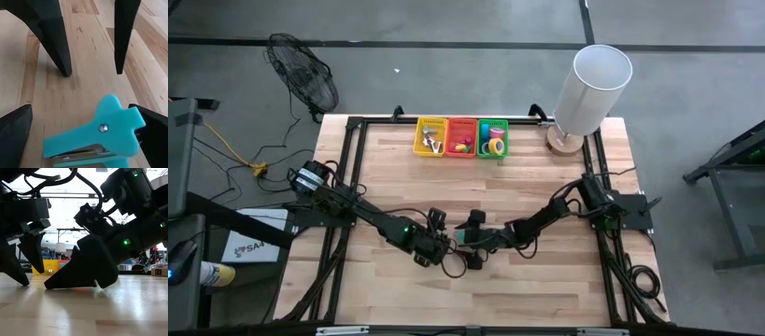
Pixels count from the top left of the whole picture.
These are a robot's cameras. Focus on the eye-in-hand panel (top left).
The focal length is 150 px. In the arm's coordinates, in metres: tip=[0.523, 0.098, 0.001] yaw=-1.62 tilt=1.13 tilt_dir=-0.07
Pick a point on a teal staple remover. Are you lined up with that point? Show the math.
Teal staple remover: pixel (95, 135)
Where the gripper would land, going straight down: (82, 116)
Offset right in the image ≈ 0.001 m
Offset up in the image ≈ -0.030 m
Image right, in the arm's axes = (cos(yaw), sin(yaw)) = (cos(-1.62), sin(-1.62)) = (-0.049, -0.999)
Image up, in the arm's axes = (-sin(yaw), cos(yaw)) = (0.999, -0.049)
Move = offset right × image right + offset up × image up = 0.001 × (-0.049, -0.999) + (-0.030) × (0.999, -0.049) = (-0.030, 0.000) m
Target = tip + move = (0.523, 0.098) + (-0.030, 0.000) = (0.493, 0.098) m
Distance to move = √((-0.030)² + 0.000²) = 0.030 m
Lined up (within 0.02 m)? 0.030 ≥ 0.02, so no
